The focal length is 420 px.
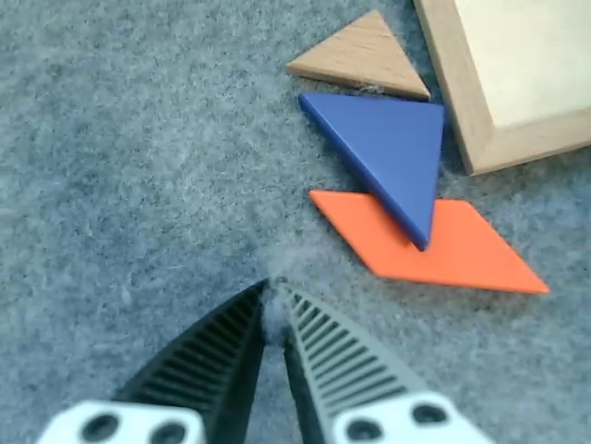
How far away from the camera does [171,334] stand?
5.78 inches

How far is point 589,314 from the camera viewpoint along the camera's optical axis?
120 mm

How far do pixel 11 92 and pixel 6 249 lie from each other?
0.065 meters

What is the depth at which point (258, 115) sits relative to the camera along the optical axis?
148mm

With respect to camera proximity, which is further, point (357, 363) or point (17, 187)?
point (17, 187)

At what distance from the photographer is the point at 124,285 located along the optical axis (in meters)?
0.152

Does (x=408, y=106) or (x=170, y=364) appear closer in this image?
(x=170, y=364)

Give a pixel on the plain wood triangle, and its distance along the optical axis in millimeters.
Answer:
(365, 60), 133 millimeters

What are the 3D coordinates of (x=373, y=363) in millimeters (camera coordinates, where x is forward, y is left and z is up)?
(90, -17, -30)

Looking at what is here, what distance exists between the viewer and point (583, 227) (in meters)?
0.123

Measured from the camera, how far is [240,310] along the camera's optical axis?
0.115 meters

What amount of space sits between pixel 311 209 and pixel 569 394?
3.64 inches

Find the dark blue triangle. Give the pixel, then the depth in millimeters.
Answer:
(388,149), 124 millimeters

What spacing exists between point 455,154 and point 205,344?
0.310 feet

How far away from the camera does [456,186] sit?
132 millimetres

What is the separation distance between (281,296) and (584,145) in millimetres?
101

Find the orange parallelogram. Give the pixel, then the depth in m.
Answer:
(444, 254), 0.121 m

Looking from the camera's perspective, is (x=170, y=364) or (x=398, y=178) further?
(x=398, y=178)

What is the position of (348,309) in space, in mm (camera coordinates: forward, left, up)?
(134, -17, -28)

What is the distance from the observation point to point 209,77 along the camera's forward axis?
15.4 centimetres
